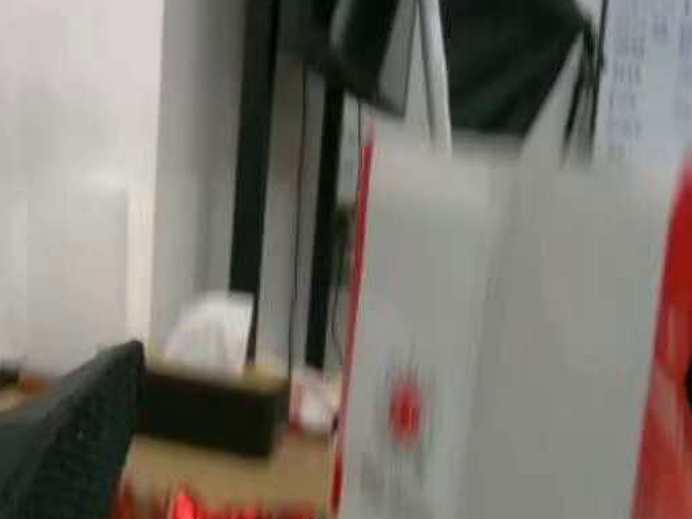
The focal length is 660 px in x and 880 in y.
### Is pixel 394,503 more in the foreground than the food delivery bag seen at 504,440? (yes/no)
no

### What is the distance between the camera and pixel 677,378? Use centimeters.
16.6

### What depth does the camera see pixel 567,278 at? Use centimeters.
19.2

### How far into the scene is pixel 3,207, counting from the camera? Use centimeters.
91.0

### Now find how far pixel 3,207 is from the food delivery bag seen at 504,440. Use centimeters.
87.2

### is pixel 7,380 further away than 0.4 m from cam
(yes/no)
yes

